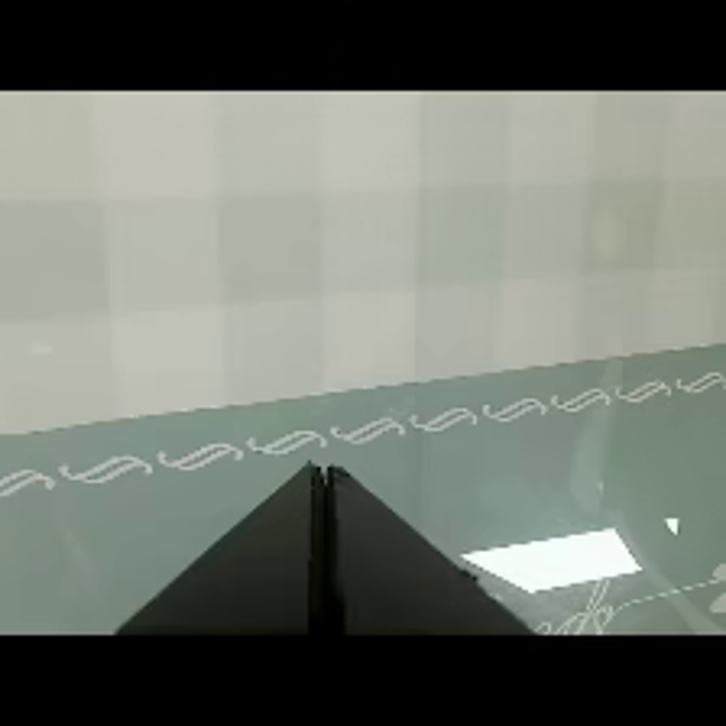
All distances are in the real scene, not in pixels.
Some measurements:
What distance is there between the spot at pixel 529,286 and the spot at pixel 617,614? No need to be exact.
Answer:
18 cm
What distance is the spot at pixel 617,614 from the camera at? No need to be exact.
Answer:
40 cm
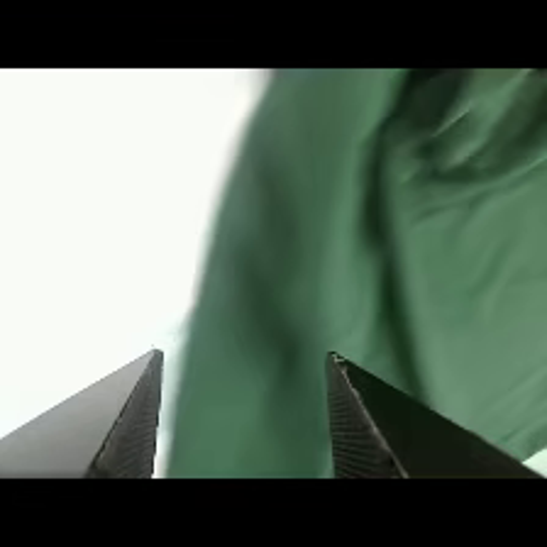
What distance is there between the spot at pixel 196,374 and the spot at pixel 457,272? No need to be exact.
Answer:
20 cm
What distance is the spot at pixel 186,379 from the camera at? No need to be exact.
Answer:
32 cm
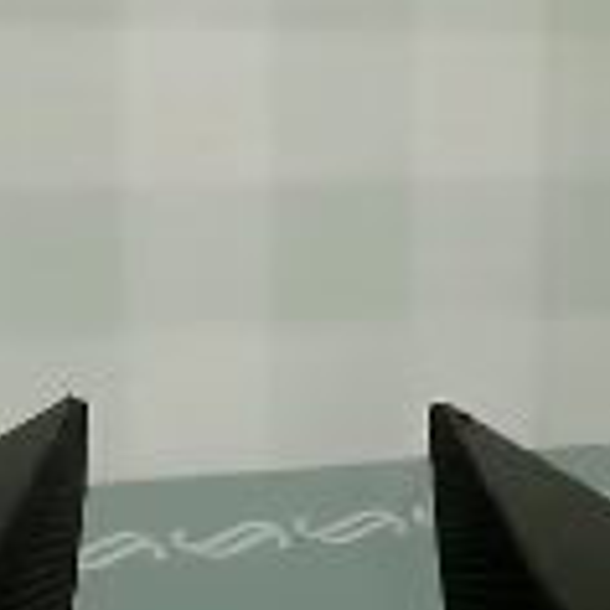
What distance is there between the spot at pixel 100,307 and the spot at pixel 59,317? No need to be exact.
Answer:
1 cm
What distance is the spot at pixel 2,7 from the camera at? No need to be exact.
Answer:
29 cm
